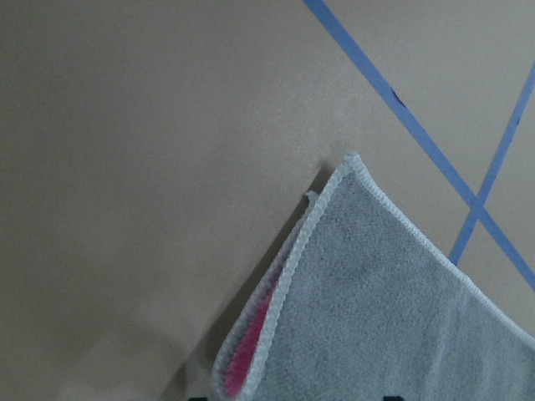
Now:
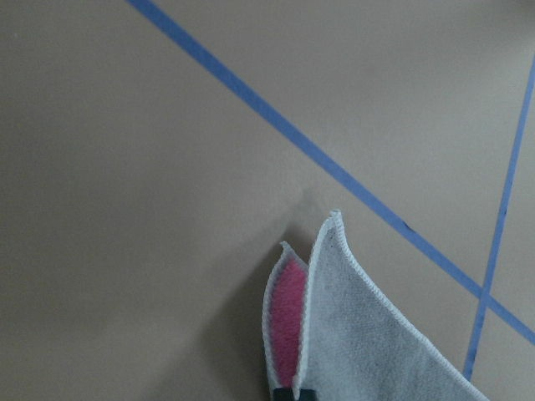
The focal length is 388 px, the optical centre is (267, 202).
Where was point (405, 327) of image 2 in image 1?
[372, 195]
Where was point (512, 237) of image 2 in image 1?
[521, 152]
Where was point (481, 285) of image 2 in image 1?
[475, 193]
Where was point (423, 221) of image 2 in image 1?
[418, 98]
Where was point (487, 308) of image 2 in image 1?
[478, 221]
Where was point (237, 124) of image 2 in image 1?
out of view
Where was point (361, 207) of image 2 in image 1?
[343, 56]
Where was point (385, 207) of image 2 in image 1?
[374, 66]
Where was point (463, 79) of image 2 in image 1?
out of view
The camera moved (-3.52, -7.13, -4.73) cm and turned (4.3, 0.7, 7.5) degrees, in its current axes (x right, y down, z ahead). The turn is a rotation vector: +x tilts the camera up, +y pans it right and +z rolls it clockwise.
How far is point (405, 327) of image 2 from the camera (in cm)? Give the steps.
In image 1: (372, 195)
Lens distortion: small
Corrected for the turn = (372, 195) rotated by (-4.3, -0.7, -7.5) degrees = (367, 211)
Shift in y = 211 - 327 = -116 px
Pixels from centre = 211 - 202 = 9 px
Depth = (focal length · move down - pixels from centre · move ahead) / shift = (388 · (-7.13) - 9 · (-4.73)) / (-116) = (-2766.44 - (-42.57)) / (-116) = -2723.87 / (-116) = 23.5 cm
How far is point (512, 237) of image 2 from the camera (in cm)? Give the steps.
In image 1: (521, 152)
Lens distortion: small
Corrected for the turn = (521, 152) rotated by (-4.3, -0.7, -7.5) degrees = (505, 150)
Shift in y = 150 - 237 = -87 px
Pixels from centre = 150 - 202 = -52 px
Depth = (focal length · move down - pixels from centre · move ahead) / shift = (388 · (-7.13) - (-52) · (-4.73)) / (-87) = (-2766.44 - 245.96) / (-87) = -3012.4 / (-87) = 34.6 cm
